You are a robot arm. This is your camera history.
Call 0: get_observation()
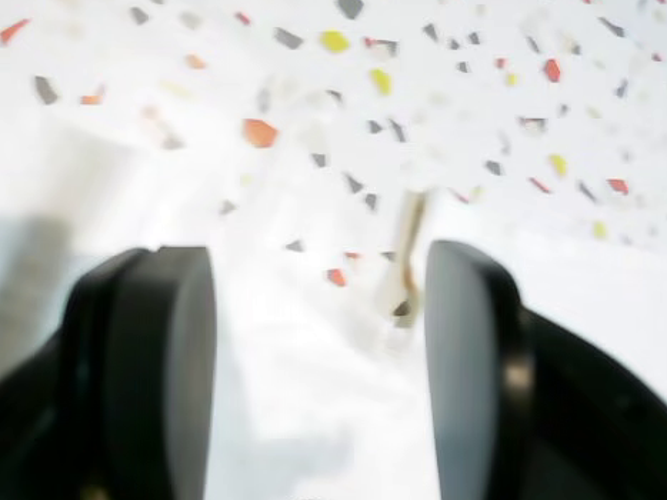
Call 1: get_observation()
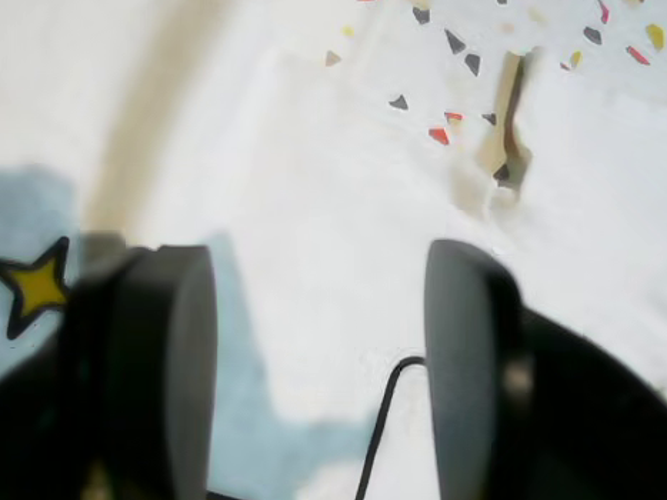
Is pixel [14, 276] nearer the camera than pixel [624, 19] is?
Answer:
Yes.
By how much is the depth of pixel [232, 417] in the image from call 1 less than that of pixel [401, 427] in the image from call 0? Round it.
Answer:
2 inches.
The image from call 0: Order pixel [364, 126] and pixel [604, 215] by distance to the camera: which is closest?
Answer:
Pixel [364, 126].
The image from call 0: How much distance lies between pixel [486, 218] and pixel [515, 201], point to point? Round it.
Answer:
1 inch.
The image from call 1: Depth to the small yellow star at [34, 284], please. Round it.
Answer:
8 inches.
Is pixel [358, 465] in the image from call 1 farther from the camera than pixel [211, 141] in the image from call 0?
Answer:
No.
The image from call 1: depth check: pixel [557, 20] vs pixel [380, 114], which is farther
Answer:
Pixel [557, 20].
